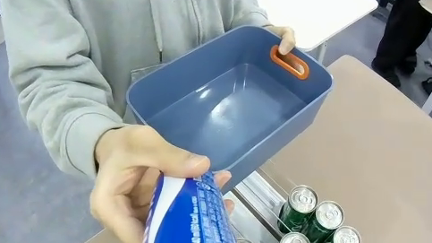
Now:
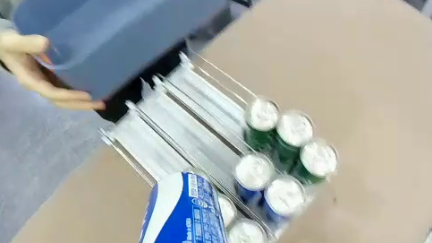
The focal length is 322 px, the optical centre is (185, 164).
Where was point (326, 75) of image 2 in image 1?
[346, 168]
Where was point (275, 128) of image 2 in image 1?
[313, 212]
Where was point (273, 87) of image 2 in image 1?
[302, 174]
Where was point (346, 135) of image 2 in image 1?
[359, 222]
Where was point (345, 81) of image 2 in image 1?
[362, 175]
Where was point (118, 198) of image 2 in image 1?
out of view
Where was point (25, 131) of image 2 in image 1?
[30, 166]
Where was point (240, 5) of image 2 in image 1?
hidden
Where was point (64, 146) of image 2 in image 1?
[68, 190]
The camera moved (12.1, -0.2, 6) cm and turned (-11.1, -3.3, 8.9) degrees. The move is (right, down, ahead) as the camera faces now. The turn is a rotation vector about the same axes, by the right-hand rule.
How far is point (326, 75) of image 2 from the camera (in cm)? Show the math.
Same point in image 1: (346, 168)
Lens distortion: too large to triangulate
Depth by eye ≈ 59.7 cm
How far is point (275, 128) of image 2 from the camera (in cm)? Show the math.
Same point in image 1: (313, 212)
Lens distortion: too large to triangulate
Depth by eye ≈ 44.6 cm
